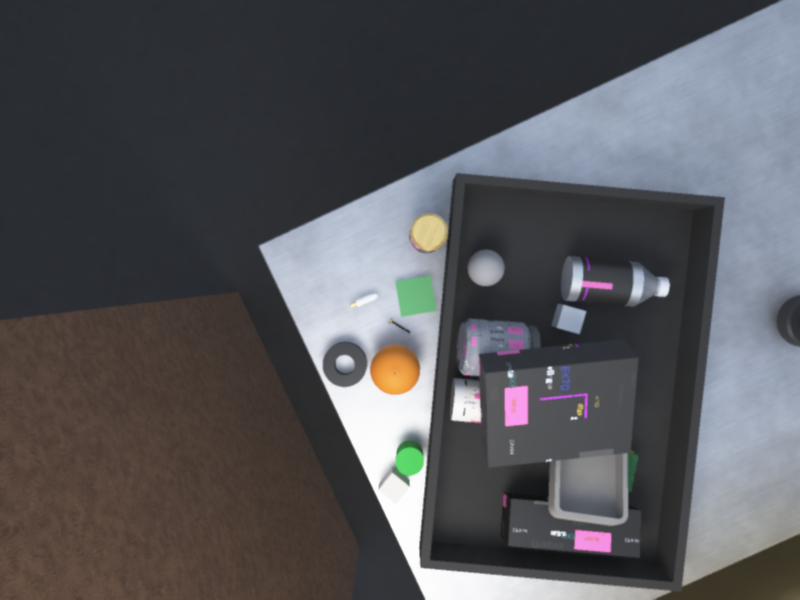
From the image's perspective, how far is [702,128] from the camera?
104.3 centimetres

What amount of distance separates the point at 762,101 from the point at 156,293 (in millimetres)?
1550

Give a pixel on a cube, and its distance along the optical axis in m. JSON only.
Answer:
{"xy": [568, 318], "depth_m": 1.016}

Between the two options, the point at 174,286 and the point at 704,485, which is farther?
the point at 174,286

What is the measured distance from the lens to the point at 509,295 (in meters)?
1.052

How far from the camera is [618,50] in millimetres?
1843

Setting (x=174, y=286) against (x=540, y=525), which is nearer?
(x=540, y=525)

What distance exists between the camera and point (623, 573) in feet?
3.321

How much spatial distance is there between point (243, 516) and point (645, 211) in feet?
2.868

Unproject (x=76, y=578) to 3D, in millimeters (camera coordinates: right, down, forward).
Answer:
(-341, 294, 692)

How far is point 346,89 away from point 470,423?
115.0 cm

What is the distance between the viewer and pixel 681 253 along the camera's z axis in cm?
104.8

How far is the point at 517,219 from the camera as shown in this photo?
1047mm

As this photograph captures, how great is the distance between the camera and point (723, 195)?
1.047 meters

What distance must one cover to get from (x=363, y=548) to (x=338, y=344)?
3.553ft

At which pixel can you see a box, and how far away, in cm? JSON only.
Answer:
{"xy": [565, 534], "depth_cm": 99.0}

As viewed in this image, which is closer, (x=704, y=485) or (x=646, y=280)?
(x=646, y=280)

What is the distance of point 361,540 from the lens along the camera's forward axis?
1.904 meters

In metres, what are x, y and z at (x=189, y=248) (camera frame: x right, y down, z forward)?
(-0.600, -0.147, 1.869)
